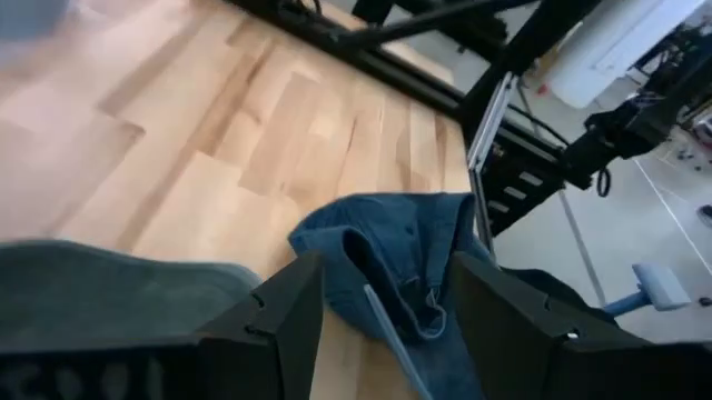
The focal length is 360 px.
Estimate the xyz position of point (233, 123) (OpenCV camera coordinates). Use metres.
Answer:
(-0.134, -0.084, 0.382)

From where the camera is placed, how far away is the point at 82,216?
0.252 metres

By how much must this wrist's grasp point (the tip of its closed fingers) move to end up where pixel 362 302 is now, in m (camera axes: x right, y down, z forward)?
(-0.008, 0.052, 0.148)

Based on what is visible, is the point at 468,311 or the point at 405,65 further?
the point at 405,65

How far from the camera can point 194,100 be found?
37.4 centimetres

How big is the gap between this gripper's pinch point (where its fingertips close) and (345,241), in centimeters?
13.7

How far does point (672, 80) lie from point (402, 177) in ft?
1.340

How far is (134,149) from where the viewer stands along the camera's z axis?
305 millimetres

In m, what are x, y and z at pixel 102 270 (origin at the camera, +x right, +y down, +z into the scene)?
(-0.161, 0.043, 0.225)

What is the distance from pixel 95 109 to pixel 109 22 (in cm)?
13.9

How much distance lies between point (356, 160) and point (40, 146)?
29.6 cm

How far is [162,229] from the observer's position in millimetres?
275

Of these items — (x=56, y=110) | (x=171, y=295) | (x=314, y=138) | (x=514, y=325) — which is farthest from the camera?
(x=314, y=138)

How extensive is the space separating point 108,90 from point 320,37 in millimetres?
317

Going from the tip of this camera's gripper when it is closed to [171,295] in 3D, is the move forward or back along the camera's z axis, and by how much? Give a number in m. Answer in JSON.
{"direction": "forward", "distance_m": 0.122}

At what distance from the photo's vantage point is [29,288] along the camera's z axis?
19.7 centimetres

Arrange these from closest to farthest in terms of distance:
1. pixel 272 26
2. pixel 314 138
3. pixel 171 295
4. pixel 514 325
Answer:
pixel 514 325
pixel 171 295
pixel 314 138
pixel 272 26

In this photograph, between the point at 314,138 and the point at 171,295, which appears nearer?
the point at 171,295

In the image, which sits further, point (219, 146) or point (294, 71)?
point (294, 71)

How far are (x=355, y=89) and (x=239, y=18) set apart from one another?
19.4 centimetres

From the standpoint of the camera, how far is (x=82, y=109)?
304mm

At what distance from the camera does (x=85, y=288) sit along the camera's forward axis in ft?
0.699

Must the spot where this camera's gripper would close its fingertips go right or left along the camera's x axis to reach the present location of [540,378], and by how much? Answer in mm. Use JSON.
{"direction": "right", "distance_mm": 22}

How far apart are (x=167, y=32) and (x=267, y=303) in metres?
0.463

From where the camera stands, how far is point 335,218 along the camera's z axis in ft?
1.070

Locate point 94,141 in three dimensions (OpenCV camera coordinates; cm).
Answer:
(-21.7, -5.0, 29.2)

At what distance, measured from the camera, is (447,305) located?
0.302m
